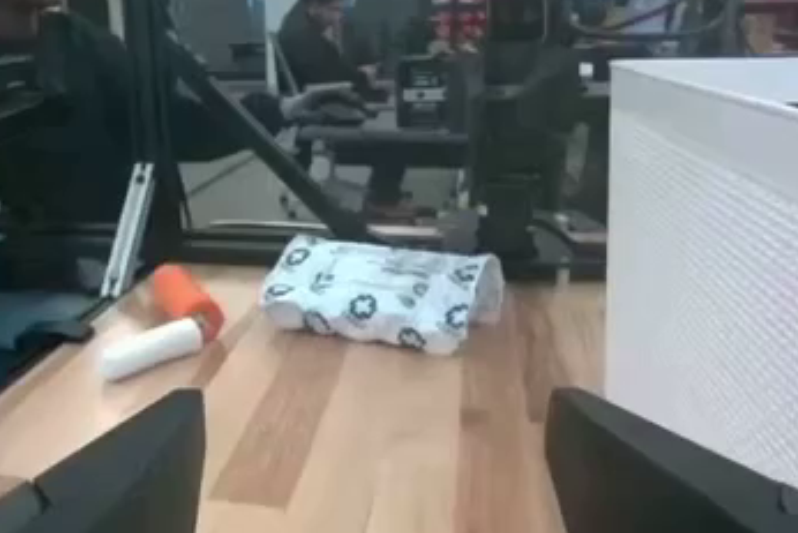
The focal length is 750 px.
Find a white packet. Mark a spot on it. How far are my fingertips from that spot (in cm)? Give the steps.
Where the fingertips would meet: at (376, 416), depth ≈ 10.9 cm
White packet: at (356, 291), depth ≈ 60.7 cm
Ahead = object depth - fingertip depth = 60.7 - 10.9 = 49.8 cm
Right of the fingertips ≈ 3.2 cm
Down from the fingertips ≈ -1.6 cm
Distance = √(ahead² + right² + down²) = √(49.8² + 3.2² + (-1.6)²) = 49.9 cm
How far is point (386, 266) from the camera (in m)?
0.631
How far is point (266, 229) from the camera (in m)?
0.861
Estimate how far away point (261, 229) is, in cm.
86.1
